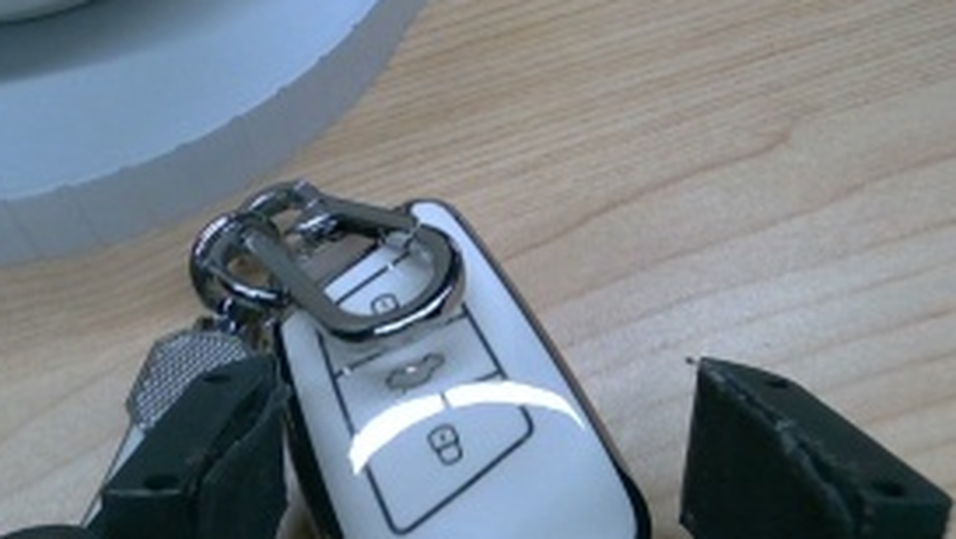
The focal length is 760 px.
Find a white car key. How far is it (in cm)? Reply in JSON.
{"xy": [481, 519], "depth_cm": 9.4}
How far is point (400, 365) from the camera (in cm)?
10.4
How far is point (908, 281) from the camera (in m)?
0.128
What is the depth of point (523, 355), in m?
0.104
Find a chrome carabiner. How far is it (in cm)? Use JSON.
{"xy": [246, 232], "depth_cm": 11.6}
